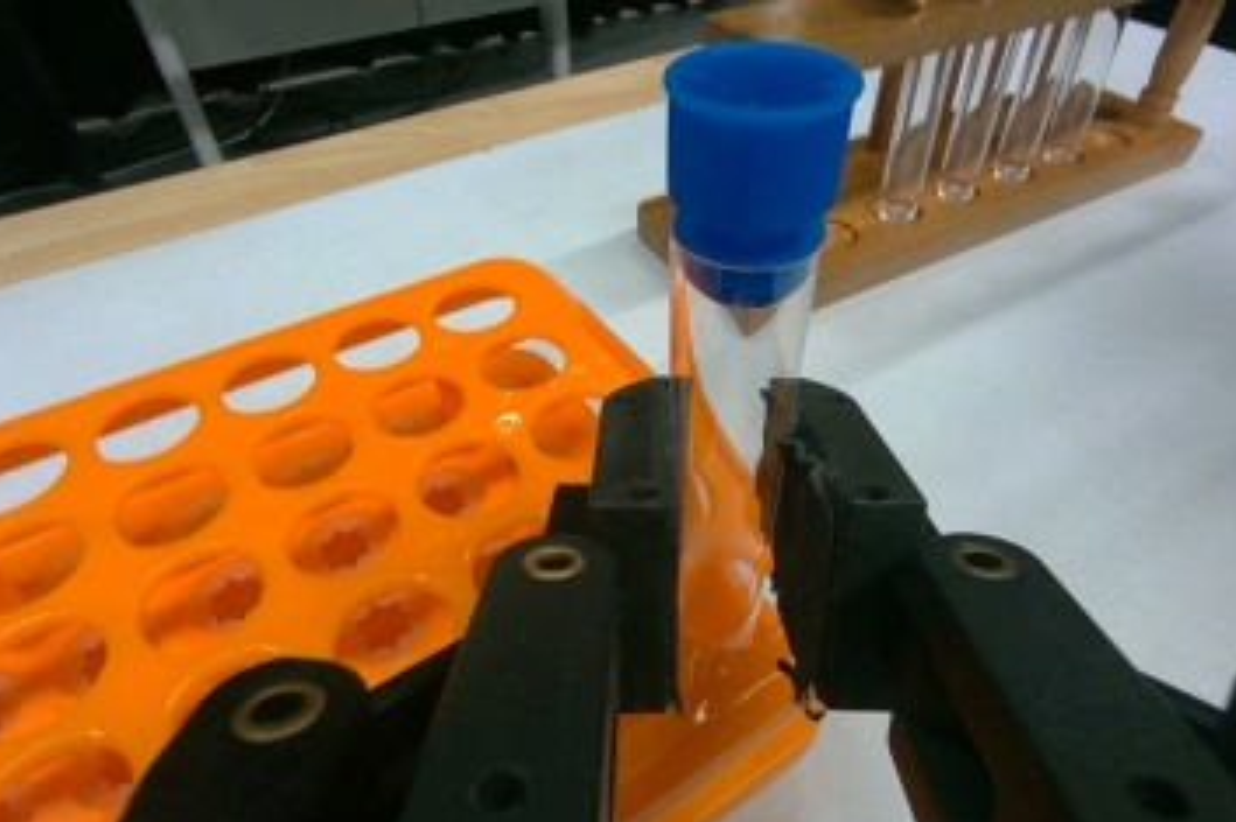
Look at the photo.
<question>How far should the jaws open to grab the blue cap?</question>
<answer>about 1.2 centimetres</answer>
<question>Estimate how far from the lens the blue cap is.</question>
<answer>about 5.7 centimetres</answer>
<question>Give me the range from the camera to the orange plastic rack.</question>
<answer>about 12.9 centimetres</answer>
